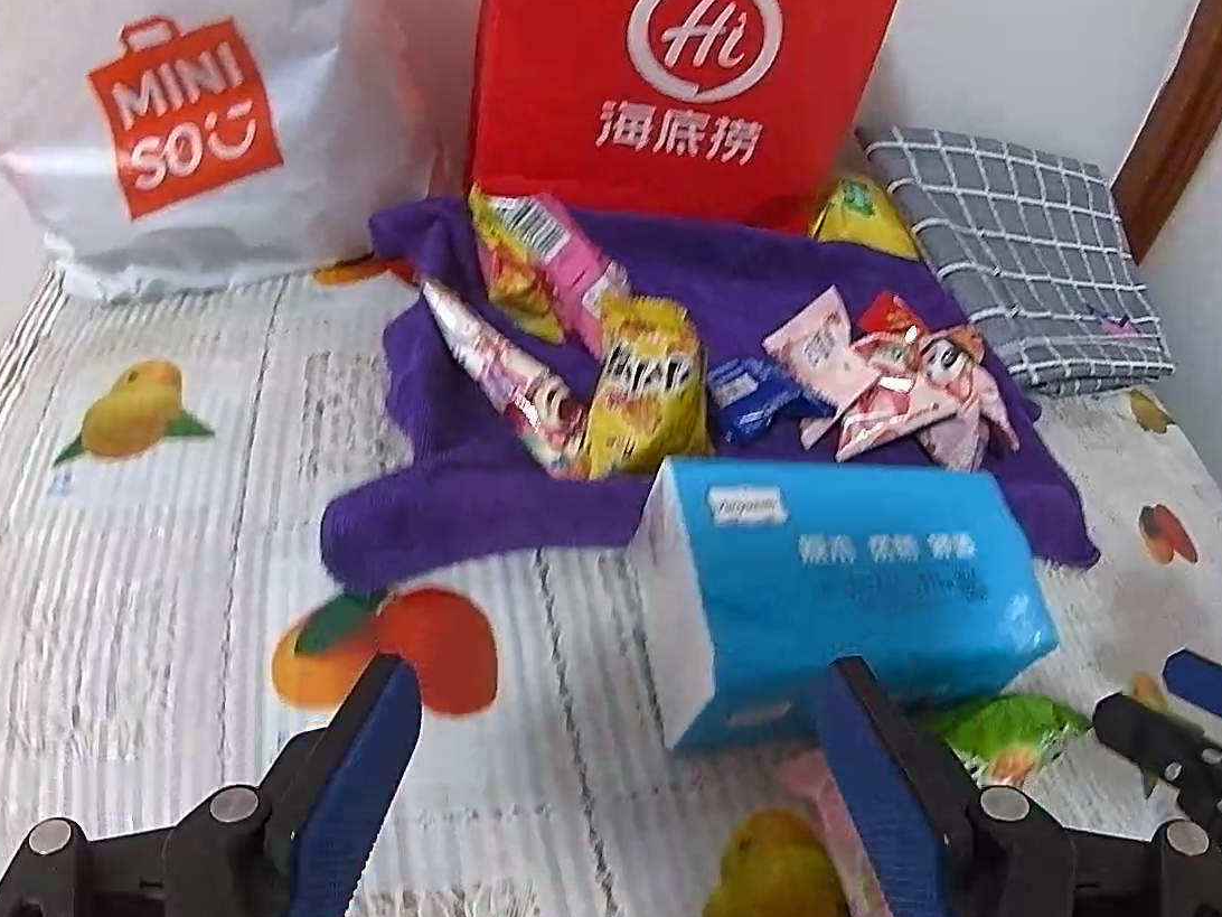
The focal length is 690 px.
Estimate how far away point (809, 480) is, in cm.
24.3
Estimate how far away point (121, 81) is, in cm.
21.8
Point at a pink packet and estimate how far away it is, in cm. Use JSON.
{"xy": [827, 819], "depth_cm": 20.9}
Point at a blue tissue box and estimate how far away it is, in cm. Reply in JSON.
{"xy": [842, 593], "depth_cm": 21.4}
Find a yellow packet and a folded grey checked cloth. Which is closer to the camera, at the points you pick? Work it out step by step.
Yellow packet: pixel (642, 404), depth ≈ 25.8 cm
Folded grey checked cloth: pixel (1023, 271), depth ≈ 46.4 cm
Compare the depths: 25.8 < 46.4
Answer: yellow packet
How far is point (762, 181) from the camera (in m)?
0.390
